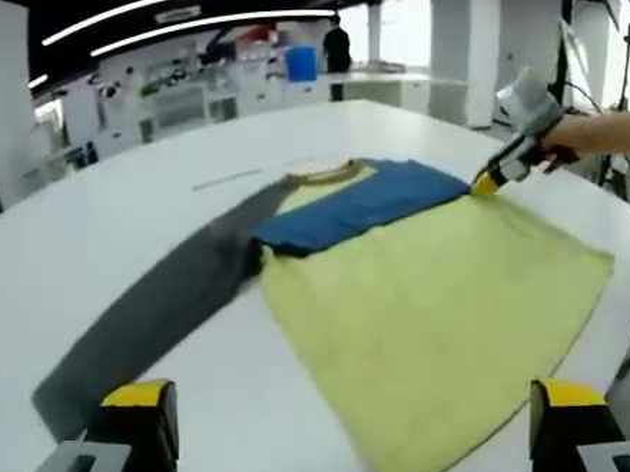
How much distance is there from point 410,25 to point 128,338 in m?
6.275

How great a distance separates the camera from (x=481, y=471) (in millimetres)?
117

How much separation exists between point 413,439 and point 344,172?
40.2 centimetres

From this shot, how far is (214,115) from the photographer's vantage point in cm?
222.6

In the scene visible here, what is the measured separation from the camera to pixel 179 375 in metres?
0.198

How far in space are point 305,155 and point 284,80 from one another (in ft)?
7.420

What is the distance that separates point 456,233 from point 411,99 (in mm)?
2987

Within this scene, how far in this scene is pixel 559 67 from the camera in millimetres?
563

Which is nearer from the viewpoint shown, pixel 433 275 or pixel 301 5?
pixel 433 275

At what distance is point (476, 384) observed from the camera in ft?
0.554

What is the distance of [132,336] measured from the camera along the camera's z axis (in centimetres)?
23.0

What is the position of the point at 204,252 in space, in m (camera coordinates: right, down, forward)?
(-0.127, 0.017, 0.331)

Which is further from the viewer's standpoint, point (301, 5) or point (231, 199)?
point (301, 5)

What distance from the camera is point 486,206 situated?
14.67 inches

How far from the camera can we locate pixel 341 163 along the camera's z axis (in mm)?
532

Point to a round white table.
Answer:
(39, 285)

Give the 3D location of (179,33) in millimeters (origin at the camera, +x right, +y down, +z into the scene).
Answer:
(-2961, -4238, 4869)

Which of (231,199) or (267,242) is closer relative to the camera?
(267,242)

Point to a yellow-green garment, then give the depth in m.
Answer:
(433, 313), 0.228 m
